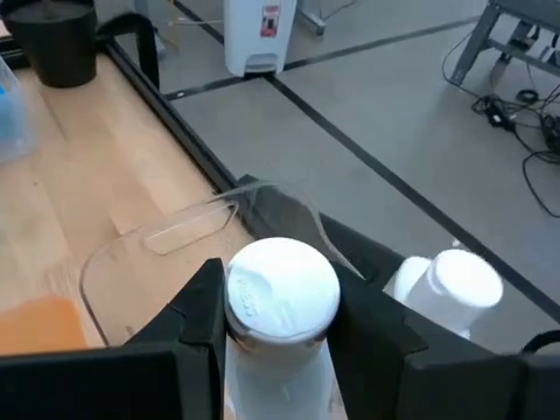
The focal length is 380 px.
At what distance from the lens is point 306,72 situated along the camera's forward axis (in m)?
2.35

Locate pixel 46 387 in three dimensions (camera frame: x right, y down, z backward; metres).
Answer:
(-0.022, 0.017, -0.033)

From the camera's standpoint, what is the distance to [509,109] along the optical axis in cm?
229.8

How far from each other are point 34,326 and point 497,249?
1665 mm

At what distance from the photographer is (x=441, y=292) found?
0.15 meters

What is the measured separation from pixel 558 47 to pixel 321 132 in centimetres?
156.6

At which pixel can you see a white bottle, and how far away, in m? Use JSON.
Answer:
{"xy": [280, 306], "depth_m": 0.081}

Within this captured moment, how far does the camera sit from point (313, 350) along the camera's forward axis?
0.09 meters

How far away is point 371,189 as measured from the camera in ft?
5.60

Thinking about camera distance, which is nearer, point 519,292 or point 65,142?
point 65,142

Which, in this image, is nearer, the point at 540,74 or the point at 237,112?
the point at 237,112

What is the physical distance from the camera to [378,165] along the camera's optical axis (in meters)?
1.83

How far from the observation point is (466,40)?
2.96 meters

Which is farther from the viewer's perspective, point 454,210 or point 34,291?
point 454,210

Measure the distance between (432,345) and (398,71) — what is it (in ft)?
8.87

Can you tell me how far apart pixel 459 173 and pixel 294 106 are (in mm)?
887

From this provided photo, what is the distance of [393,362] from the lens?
6.2cm

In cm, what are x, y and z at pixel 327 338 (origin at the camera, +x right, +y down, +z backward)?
(1.1, 3.1, -9.1)
